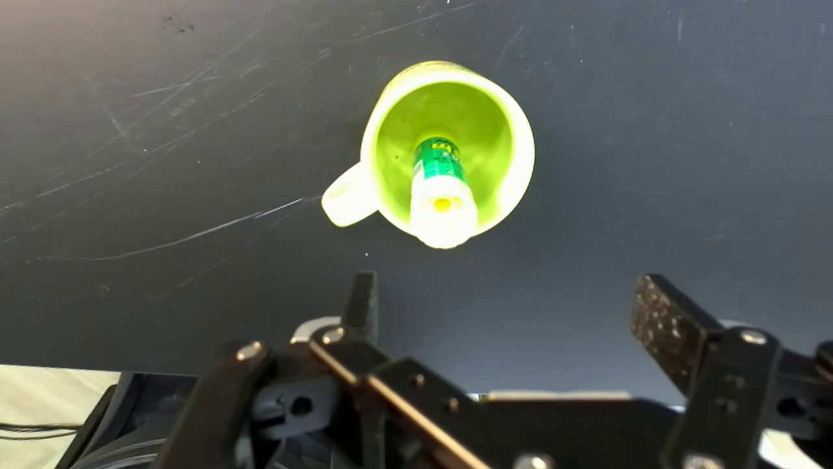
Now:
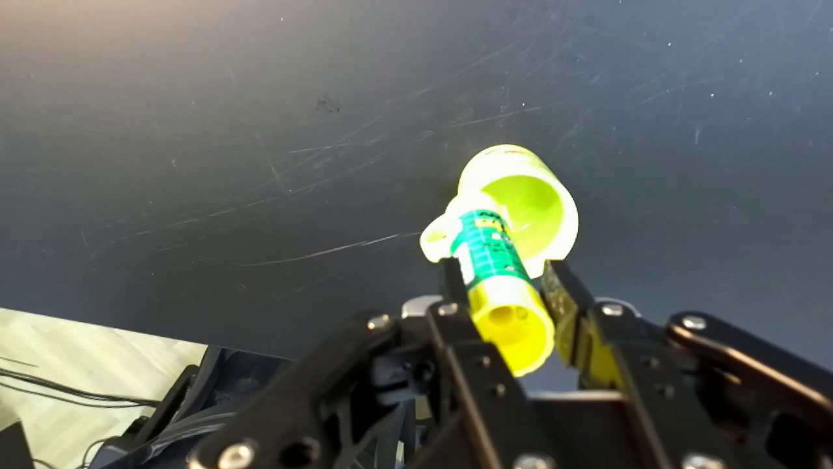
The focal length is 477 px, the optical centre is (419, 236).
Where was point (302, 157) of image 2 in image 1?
[154, 102]
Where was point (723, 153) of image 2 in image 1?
[714, 52]
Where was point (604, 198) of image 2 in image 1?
[567, 126]
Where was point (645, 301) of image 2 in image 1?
[626, 257]
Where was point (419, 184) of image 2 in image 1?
[321, 126]
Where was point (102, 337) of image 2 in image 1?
hidden
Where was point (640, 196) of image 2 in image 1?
[611, 119]
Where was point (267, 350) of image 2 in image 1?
[156, 367]
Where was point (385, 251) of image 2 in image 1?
[289, 222]
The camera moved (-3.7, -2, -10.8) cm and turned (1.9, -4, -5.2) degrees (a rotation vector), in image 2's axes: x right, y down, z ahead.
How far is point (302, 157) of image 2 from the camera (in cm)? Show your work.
In image 1: (154, 102)
Lens distortion: small
Corrected for the turn = (154, 102) rotated by (-1.9, 4, 5.2) degrees = (210, 102)
Shift in x = 210 - 302 = -92 px
Pixels from centre = 210 - 419 = -209 px
Depth = (focal length · move right - pixels from centre · move ahead) / shift = (477 · (-3.7) - (-209) · (-10.8)) / (-92) = (-1764.9 - 2257.2) / (-92) = -4022.1 / (-92) = 43.7 cm
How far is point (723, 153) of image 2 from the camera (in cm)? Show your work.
In image 1: (714, 52)
Lens distortion: small
Corrected for the turn = (714, 52) rotated by (-1.9, 4, 5.2) degrees = (774, 91)
Shift in y = 91 - 153 = -62 px
Pixels from centre = 91 - 236 = -145 px
Depth = (focal length · move down - pixels from centre · move ahead) / shift = (477 · (-2) - (-145) · (-10.8)) / (-62) = (-954 - 1566) / (-62) = -2520 / (-62) = 40.6 cm
